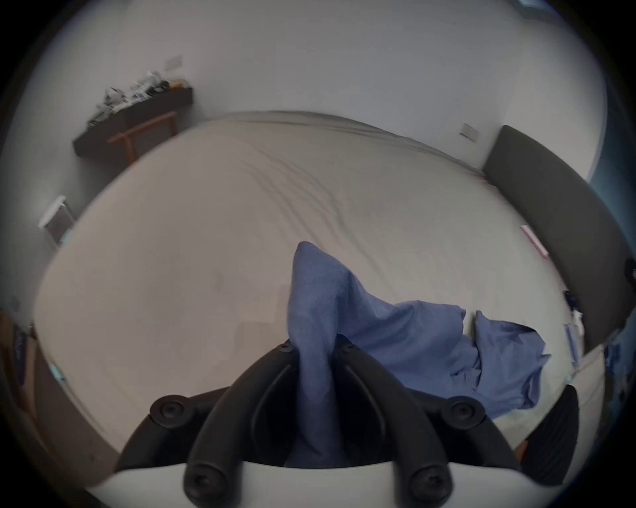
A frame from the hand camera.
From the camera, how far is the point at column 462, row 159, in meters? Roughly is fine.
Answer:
Depth: 1.06 meters.
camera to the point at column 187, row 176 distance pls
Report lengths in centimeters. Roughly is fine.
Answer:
37 centimeters.
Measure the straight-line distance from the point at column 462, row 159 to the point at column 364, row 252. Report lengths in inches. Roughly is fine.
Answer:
Looks like 59 inches.
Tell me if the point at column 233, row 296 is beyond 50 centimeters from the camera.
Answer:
no
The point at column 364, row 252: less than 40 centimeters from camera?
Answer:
yes
